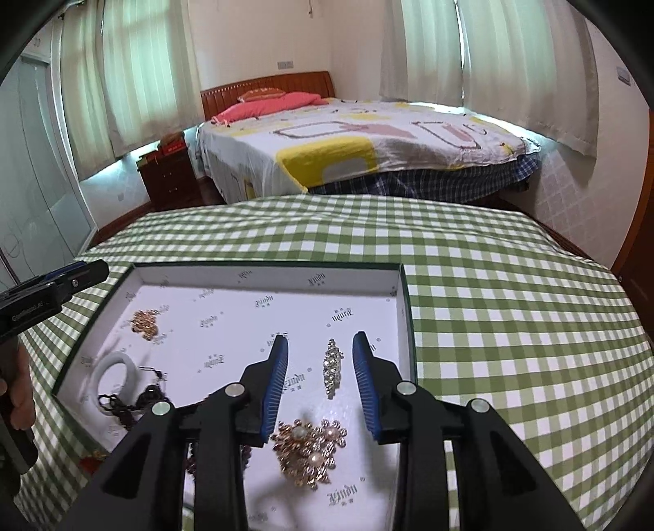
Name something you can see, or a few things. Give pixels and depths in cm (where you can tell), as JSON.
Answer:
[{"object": "shallow open box", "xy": [403, 311]}, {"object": "narrow sparkling clip", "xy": [333, 366], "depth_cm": 18.2}]

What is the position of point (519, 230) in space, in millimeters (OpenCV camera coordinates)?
(341, -85, 319)

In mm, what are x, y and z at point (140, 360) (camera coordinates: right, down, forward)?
(-180, 80, 197)

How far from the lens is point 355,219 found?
362 mm

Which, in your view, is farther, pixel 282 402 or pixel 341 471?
pixel 282 402

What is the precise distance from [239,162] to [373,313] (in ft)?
2.04

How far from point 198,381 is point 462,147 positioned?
2.957ft

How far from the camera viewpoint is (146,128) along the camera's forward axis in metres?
1.52

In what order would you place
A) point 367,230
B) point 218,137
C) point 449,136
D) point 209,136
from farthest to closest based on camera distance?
1. point 209,136
2. point 218,137
3. point 449,136
4. point 367,230

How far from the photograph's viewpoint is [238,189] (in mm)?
764

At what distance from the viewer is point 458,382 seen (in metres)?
0.16

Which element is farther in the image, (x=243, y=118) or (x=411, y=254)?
(x=243, y=118)

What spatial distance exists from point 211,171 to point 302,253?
1.51 meters

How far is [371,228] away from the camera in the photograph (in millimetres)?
302

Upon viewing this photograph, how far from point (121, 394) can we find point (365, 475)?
0.700 ft

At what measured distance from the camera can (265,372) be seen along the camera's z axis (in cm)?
8.9

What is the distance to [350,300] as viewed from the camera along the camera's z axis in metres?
0.23

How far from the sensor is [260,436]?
6.2 centimetres
